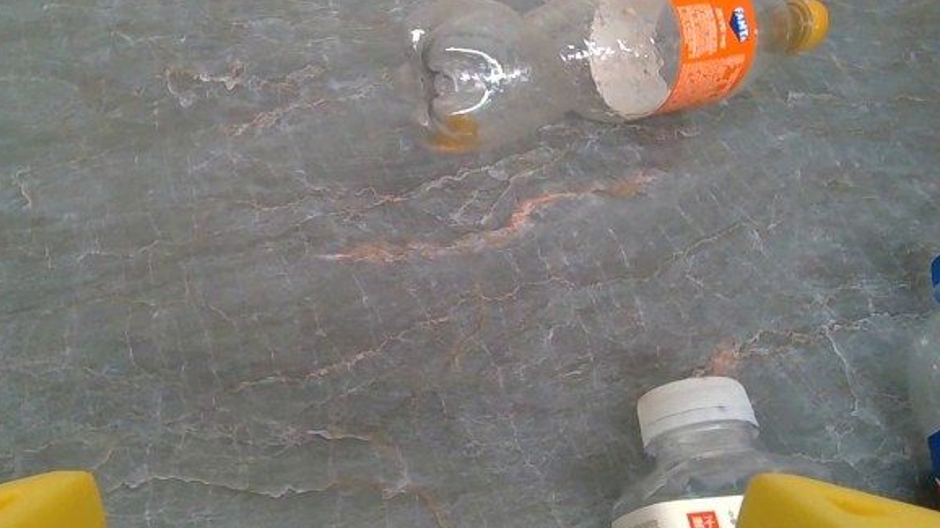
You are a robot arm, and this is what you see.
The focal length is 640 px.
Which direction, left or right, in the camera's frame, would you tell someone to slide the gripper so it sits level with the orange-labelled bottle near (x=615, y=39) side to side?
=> Right.
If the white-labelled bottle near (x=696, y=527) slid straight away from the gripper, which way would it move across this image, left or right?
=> Right.
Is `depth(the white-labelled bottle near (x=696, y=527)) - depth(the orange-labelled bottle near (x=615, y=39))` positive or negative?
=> Negative.
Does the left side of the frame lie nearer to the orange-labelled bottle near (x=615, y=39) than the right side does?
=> No.
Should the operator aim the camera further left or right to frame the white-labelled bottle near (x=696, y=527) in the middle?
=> Right.
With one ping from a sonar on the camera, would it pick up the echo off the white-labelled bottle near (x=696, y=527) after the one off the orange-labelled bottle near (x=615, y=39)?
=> No.
